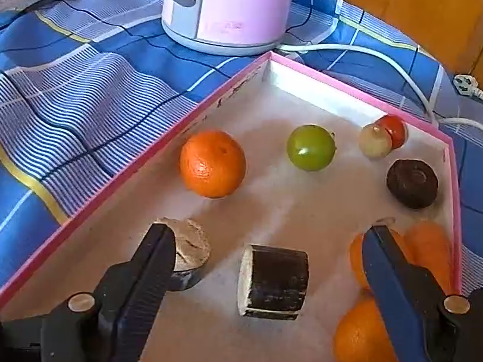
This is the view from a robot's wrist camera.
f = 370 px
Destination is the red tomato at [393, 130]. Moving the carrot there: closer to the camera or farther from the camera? farther
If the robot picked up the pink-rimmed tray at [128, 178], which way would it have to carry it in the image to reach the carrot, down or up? down
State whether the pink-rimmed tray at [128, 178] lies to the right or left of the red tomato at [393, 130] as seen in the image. left
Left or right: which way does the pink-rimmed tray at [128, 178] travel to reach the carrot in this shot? right
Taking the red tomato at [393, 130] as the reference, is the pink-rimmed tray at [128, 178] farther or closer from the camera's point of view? closer
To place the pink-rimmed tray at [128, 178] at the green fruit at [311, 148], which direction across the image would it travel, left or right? right
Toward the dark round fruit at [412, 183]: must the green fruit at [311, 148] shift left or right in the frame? right
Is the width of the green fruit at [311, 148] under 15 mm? no
